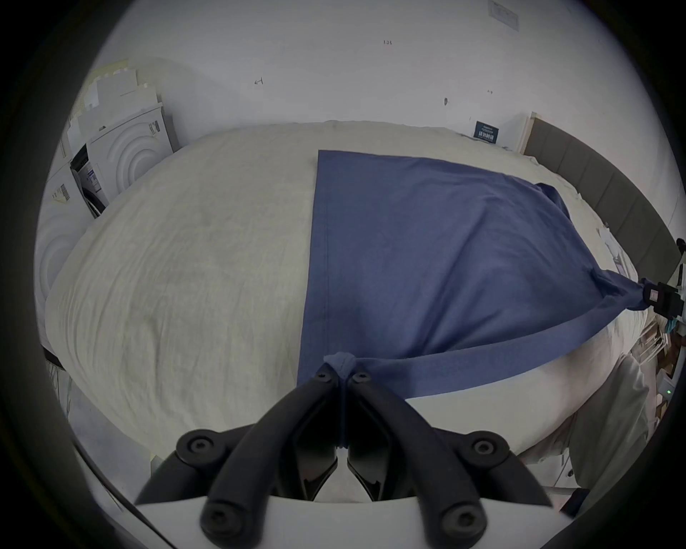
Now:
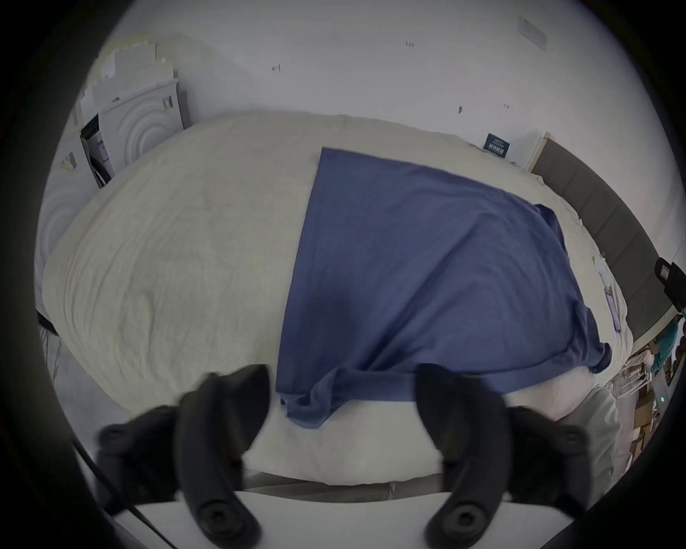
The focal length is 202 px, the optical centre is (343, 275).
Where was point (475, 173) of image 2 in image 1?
[472, 160]
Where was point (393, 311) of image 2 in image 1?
[422, 307]
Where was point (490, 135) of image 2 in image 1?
[478, 123]
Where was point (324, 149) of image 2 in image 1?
[320, 152]
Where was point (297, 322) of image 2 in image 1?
[320, 334]
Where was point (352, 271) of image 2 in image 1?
[371, 271]
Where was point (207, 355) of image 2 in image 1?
[222, 381]
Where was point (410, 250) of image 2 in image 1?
[427, 242]
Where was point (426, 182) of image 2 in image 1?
[428, 173]
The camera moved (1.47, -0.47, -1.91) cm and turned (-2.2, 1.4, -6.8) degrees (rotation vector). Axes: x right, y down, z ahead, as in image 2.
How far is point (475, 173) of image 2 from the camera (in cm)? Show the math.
Same point in image 1: (472, 160)
Lens distortion: too large to triangulate
Estimated depth ~ 47.1 cm
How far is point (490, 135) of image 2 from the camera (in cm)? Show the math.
Same point in image 1: (478, 123)
Lens distortion: too large to triangulate
Estimated depth ~ 78.2 cm
